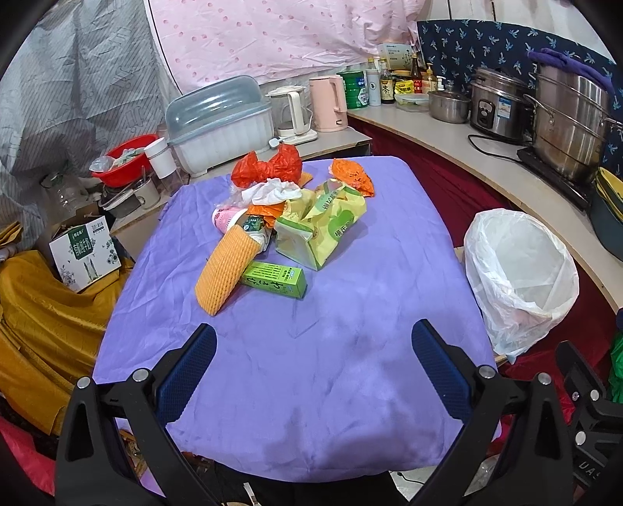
(1) What is the true 3D distance from the yellow-green tissue pack at pixel 323,229 to the point at 135,275? In meters, please. Format: JSON
Solution: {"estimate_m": 0.433}
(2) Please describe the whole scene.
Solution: A table with a purple cover stands in a cluttered kitchen area, with a small pile of packaging and crumpled bags near its far edge. Counters behind and to the right hold kettles, bottles, pots and a stacked steamer. Two black grippers reach in from the bottom of the view.
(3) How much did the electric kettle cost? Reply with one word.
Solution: Unknown
(4) The yellow-green tissue pack at pixel 323,229 and the red plastic bag at pixel 269,165: how much farther off is the second one? In meters, please. Format: JSON
Solution: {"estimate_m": 0.128}
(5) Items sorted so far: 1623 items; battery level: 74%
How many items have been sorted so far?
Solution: 1623 items
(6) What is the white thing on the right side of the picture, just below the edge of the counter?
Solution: It is a white plastic bag hanging open, like a bin liner.
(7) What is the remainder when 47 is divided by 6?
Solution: The remainder is 5, because 6 times 7 is 42.
